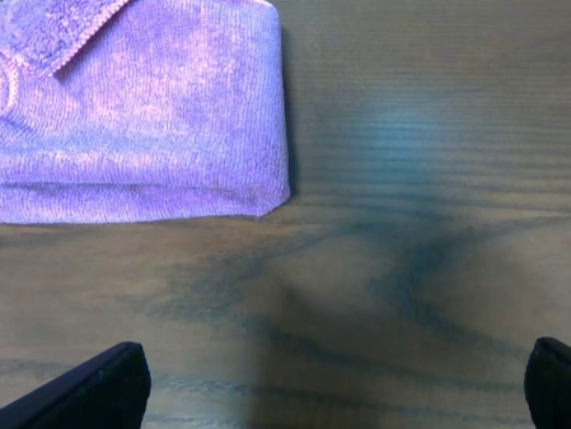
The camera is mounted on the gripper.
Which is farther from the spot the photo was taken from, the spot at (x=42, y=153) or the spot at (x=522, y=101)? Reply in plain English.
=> the spot at (x=522, y=101)
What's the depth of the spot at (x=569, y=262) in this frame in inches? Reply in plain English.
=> Roughly 7.5 inches.
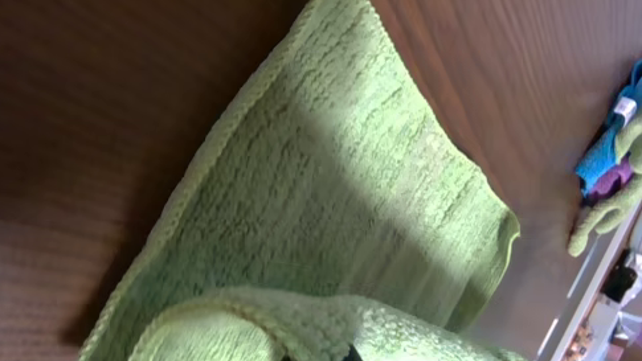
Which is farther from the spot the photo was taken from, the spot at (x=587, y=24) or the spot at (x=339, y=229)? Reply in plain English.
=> the spot at (x=587, y=24)
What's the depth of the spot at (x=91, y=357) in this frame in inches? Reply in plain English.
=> Roughly 4.7 inches.
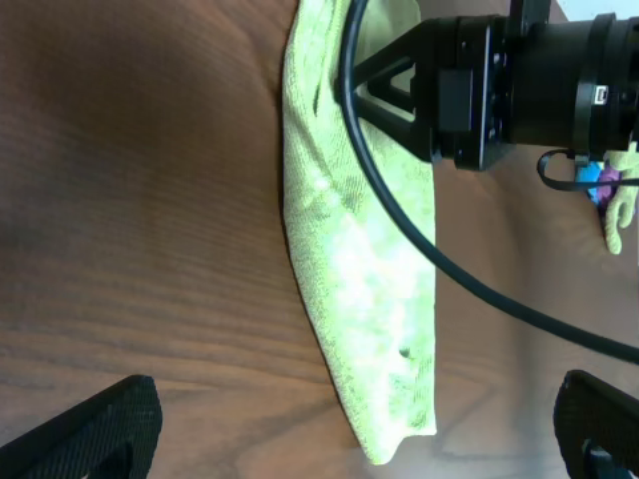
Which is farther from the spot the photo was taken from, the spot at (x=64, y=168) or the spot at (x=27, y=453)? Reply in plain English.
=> the spot at (x=64, y=168)
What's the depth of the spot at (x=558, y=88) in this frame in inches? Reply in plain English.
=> Roughly 6.9 inches.
